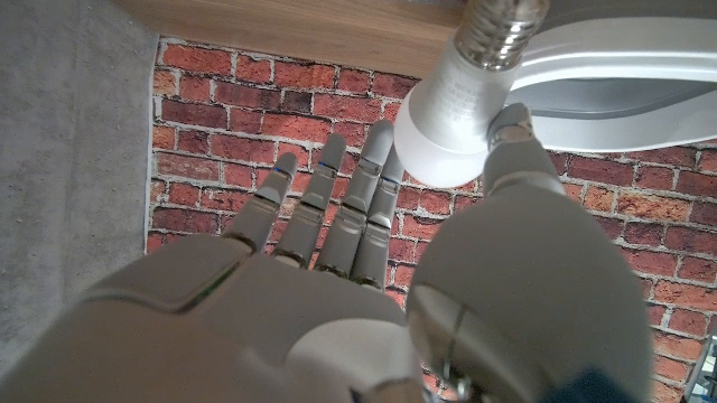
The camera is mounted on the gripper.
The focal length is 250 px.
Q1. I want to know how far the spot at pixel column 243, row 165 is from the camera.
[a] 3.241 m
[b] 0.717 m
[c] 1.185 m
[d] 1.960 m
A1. b

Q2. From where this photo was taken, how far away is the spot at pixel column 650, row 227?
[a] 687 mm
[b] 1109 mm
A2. a

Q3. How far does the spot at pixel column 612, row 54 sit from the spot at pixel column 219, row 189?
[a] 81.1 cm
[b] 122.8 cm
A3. a

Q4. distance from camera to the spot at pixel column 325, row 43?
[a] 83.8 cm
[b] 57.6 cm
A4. b

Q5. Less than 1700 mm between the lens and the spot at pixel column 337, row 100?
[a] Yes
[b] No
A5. a

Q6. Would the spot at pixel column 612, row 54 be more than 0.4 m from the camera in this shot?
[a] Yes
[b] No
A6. b

